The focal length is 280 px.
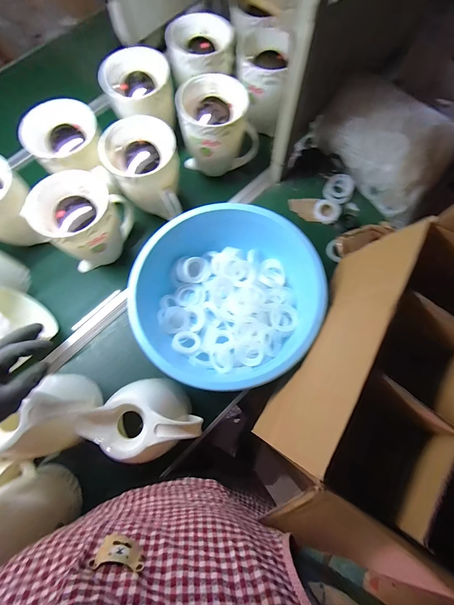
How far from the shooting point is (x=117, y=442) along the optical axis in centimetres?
42.8

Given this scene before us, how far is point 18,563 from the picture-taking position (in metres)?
0.253

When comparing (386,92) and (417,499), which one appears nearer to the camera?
(417,499)

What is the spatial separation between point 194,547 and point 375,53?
45.74 inches

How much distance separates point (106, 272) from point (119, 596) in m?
0.637

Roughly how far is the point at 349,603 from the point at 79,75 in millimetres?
1542

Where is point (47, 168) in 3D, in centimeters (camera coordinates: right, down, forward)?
(-38.5, -28.9, 60.7)

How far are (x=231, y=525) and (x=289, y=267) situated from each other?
490 millimetres

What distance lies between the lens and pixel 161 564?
9.87 inches

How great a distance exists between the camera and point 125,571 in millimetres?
235

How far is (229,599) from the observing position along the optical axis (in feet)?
0.720

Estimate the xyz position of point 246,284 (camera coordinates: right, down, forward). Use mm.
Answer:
(43, -41, 631)

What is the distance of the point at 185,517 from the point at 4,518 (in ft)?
1.095

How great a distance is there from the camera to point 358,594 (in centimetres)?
24.9

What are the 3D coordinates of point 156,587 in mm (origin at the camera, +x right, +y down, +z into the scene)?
(-57, 232, 230)

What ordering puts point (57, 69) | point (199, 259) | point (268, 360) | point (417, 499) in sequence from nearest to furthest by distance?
1. point (417, 499)
2. point (268, 360)
3. point (199, 259)
4. point (57, 69)

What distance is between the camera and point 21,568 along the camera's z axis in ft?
0.811

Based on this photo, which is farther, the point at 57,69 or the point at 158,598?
the point at 57,69

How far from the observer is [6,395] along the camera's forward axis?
1.134 ft

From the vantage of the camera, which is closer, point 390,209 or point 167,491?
point 167,491

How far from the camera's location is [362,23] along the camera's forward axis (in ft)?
2.412

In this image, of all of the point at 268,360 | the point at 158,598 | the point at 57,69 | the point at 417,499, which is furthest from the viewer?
the point at 57,69

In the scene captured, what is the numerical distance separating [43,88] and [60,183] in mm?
823
